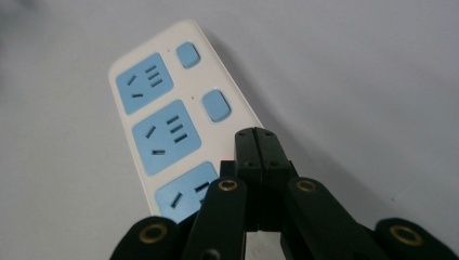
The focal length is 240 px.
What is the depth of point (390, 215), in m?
0.114
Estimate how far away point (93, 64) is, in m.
0.210
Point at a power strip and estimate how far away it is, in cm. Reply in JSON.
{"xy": [162, 118], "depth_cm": 13.3}
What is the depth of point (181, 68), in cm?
14.3
